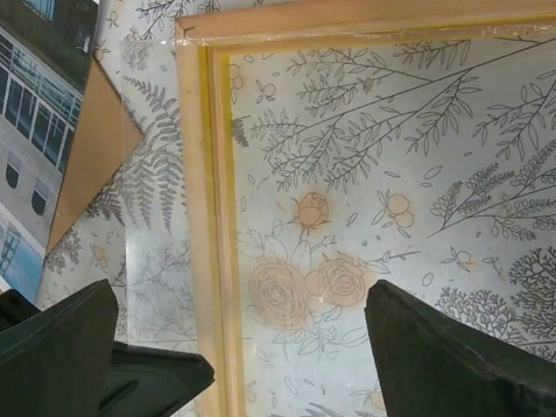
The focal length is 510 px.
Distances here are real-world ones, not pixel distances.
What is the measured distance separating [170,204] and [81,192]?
8.2 cm

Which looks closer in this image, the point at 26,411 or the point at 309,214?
the point at 26,411

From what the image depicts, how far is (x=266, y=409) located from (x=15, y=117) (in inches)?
10.97

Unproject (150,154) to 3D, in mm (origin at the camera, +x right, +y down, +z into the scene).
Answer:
(-79, -34, 310)

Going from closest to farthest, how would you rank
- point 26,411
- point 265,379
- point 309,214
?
point 26,411
point 309,214
point 265,379

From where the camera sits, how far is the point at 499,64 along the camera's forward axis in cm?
20.3

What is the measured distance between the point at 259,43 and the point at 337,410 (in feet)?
0.662

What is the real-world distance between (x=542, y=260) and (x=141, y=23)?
0.240 m

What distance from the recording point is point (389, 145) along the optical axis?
232 mm

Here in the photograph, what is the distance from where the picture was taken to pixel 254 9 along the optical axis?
24.1 centimetres

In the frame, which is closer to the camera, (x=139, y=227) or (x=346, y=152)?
(x=346, y=152)

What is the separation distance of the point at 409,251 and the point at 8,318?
0.660 feet

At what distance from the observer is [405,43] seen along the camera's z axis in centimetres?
21.9

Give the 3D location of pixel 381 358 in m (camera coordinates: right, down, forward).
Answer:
(0.027, 0.040, 0.134)

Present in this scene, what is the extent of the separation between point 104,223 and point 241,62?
6.35 inches

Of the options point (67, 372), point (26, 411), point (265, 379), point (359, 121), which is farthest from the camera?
point (265, 379)

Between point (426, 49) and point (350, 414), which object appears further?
point (350, 414)

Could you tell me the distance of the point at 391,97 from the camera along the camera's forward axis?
0.227 meters

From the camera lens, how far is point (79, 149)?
0.338 m

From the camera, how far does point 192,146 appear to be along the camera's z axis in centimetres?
27.7

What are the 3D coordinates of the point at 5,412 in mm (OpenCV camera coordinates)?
(-44, 33, 77)

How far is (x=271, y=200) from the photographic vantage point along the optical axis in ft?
0.893

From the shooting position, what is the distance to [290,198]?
10.44 inches
